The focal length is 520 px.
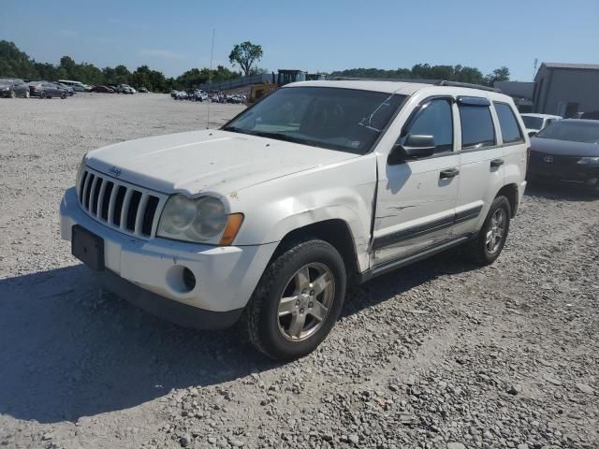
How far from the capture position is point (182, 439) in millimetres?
2648

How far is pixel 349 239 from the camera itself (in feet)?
11.8

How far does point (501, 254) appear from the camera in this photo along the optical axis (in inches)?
244

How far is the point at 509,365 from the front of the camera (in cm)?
363

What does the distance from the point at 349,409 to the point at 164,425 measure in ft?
3.40

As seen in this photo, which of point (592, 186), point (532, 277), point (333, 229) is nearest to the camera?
point (333, 229)

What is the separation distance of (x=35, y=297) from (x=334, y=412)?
2537 mm

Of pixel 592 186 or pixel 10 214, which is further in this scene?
pixel 592 186

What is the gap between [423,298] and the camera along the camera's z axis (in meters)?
4.66

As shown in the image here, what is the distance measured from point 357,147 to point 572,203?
7820mm

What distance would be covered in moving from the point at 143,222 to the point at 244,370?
1134 mm

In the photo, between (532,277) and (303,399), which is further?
(532,277)

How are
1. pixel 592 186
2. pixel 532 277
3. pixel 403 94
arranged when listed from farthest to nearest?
pixel 592 186 → pixel 532 277 → pixel 403 94

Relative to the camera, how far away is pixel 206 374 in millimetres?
3230

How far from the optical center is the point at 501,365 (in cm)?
362

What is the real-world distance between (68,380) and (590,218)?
8.45 meters

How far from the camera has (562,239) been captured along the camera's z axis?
278 inches

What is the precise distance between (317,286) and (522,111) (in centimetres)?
4351

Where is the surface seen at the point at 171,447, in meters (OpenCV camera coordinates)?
(-0.64, 1.12, 2.59)

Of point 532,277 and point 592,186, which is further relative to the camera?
point 592,186

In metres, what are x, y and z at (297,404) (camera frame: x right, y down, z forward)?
(-0.01, 1.05, 3.01)

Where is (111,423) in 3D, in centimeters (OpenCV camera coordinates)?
(-99, 104, 272)

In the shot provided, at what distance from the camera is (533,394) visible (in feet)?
10.8
